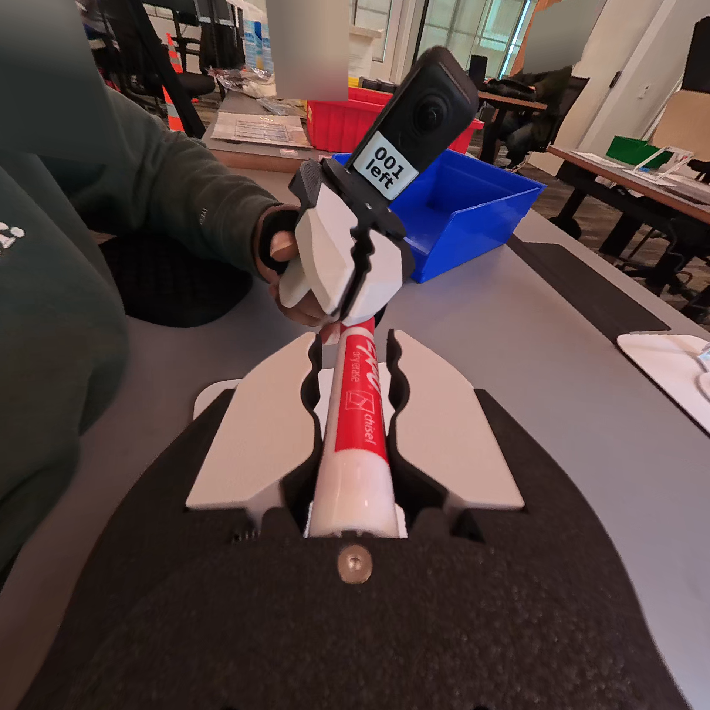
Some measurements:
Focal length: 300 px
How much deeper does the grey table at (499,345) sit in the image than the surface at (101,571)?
11.6 inches.
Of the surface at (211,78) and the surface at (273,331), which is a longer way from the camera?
The surface at (211,78).
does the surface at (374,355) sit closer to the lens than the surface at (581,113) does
Yes.
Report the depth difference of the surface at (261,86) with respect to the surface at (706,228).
-9.0 inches.
